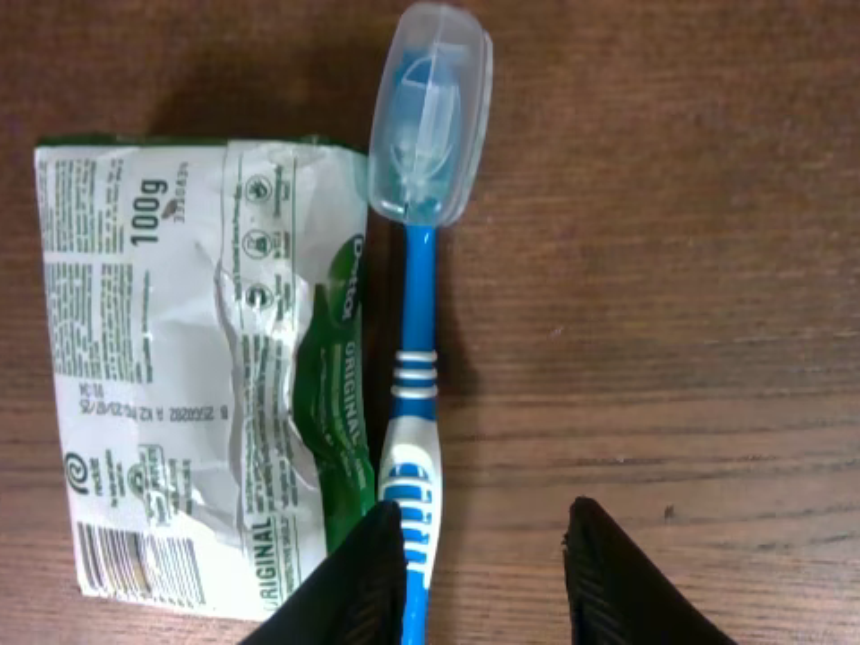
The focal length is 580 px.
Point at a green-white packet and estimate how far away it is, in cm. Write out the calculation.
Location: (205, 233)
Opposite edges: (56, 381), (358, 373)
Apparent span = √((358 − 56)² + (381 − 373)²) = 302 px
Actual span ≈ 5.1 cm
Depth = focal length × actual span ÷ apparent span = 580 × 5.1 ÷ 302 = 9.8 cm
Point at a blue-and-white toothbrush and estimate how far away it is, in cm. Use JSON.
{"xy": [430, 113], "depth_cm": 9.7}
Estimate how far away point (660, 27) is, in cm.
10.9
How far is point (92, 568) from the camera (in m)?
0.106
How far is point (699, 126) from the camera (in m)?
0.111
